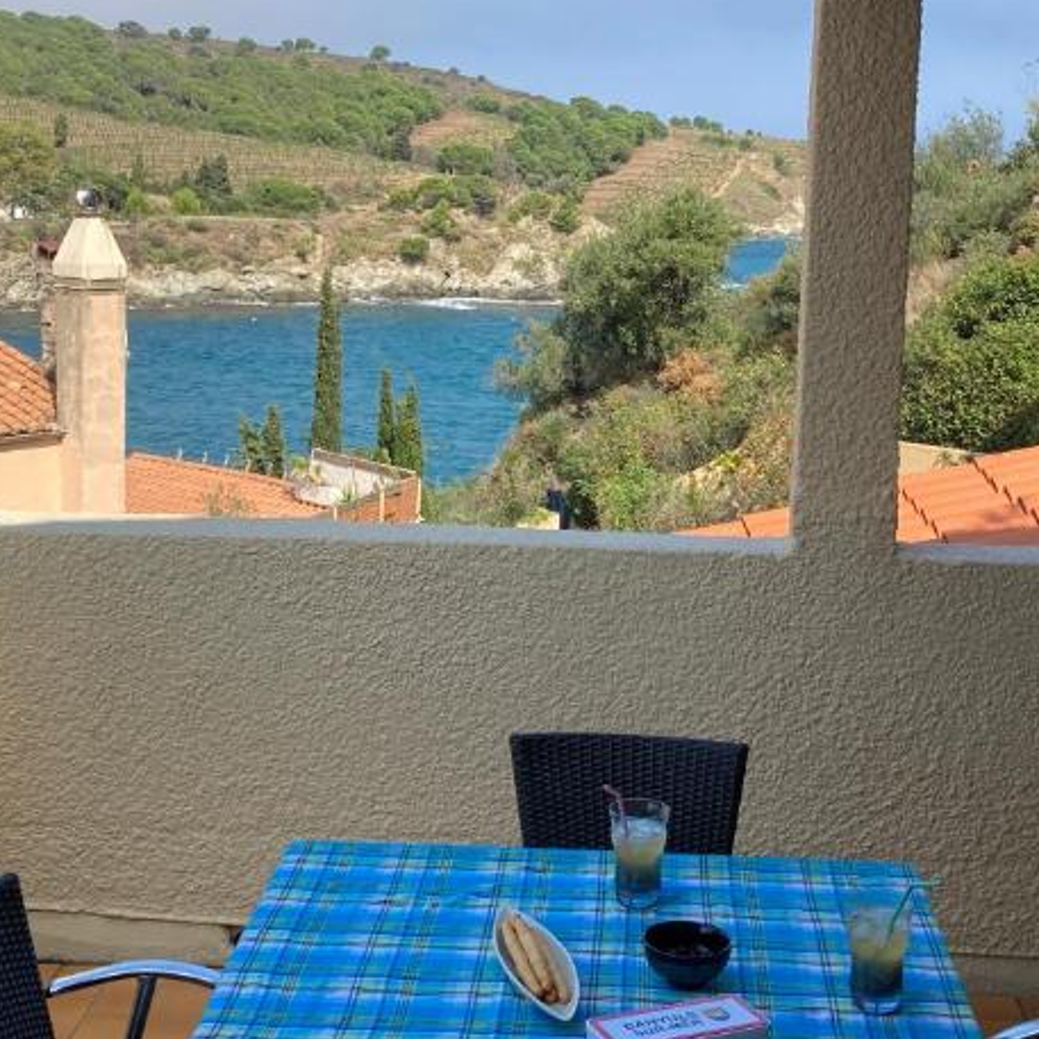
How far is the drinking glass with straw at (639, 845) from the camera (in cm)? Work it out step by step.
Opposite edges: (640, 798), (634, 908)
Physical span ≈ 16.7 cm
Span in pixels = sqrt((640 - 634)^2 + (908 - 798)^2) = 110 px
Focal length ≈ 1630 px
Depth = focal length * physical span / span in pixels = 1630 * 16.7 / 110 = 247.5 cm
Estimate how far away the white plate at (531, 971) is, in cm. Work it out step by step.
Opposite edges: (494, 919), (578, 1009)
Physical span ≈ 16.4 cm
Span in pixels = sqrt((578 - 494)^2 + (1009 - 919)^2) = 123 px
Depth = focal length * physical span / span in pixels = 1630 * 16.4 / 123 = 217.3 cm
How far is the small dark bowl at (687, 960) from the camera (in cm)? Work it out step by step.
Opposite edges: (643, 949), (732, 949)
Physical span ≈ 12.0 cm
Span in pixels = 732 - 643 = 89 px
Depth = focal length * physical span / span in pixels = 1630 * 12.0 / 89 = 219.8 cm
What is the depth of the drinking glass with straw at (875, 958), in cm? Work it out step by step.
Opposite edges: (879, 890), (879, 1013)
Physical span ≈ 16.2 cm
Span in pixels = 1013 - 890 = 123 px
Depth = focal length * physical span / span in pixels = 1630 * 16.2 / 123 = 214.7 cm
